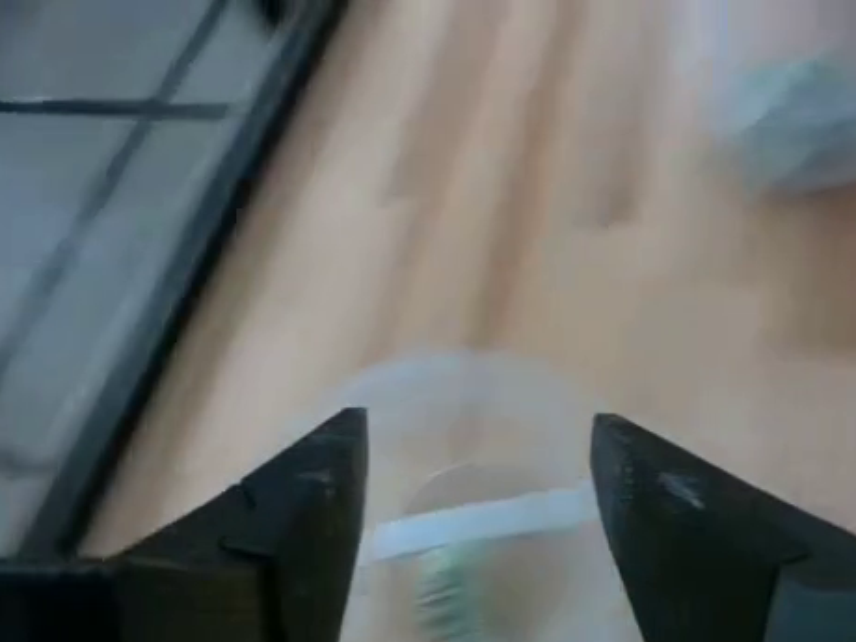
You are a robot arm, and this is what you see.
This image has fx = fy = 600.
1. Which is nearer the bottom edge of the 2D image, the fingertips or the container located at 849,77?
the fingertips
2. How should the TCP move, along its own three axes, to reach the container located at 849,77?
0.133 m to the right, then 0.071 m up, then 0.128 m forward
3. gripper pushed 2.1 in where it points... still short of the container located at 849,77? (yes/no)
yes
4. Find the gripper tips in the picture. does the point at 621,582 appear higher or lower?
lower
